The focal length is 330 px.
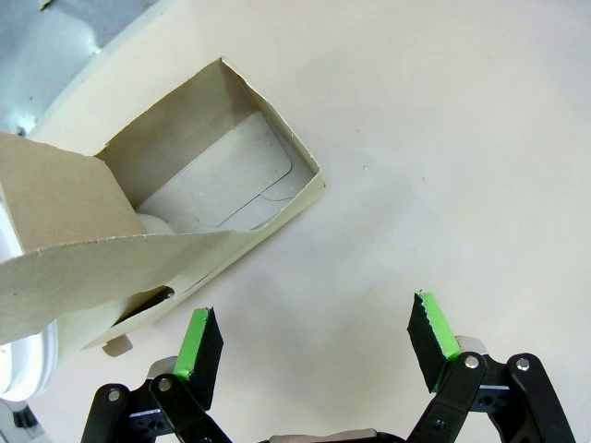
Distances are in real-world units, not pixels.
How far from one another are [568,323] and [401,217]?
18.0 cm

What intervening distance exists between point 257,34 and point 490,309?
298mm

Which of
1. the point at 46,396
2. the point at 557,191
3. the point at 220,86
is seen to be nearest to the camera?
the point at 220,86

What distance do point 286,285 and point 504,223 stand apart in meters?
0.174

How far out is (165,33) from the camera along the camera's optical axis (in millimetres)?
276

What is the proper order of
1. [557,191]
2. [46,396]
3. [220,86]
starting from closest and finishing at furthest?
1. [220,86]
2. [557,191]
3. [46,396]

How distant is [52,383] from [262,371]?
26.0 centimetres

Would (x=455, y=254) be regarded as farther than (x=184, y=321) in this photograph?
No

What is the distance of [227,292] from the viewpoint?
251 millimetres

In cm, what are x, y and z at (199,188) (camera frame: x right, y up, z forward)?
(-7.7, 3.0, 25.9)

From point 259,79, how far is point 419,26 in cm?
14.8

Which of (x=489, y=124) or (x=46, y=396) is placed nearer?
(x=489, y=124)

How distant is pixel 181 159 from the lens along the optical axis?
9.55 inches

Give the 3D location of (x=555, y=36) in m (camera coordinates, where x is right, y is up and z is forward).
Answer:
(0.259, 0.189, 0.218)

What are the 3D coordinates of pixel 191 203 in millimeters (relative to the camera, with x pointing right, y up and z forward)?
(-83, 18, 259)

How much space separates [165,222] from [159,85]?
0.423 feet

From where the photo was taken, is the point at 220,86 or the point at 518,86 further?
the point at 518,86

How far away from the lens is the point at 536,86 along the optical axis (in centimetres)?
22.1

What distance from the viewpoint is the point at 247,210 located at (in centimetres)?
25.2

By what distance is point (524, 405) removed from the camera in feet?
0.219

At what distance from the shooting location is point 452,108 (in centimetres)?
23.3

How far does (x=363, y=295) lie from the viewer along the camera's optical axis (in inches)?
9.27

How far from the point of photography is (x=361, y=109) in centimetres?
24.4
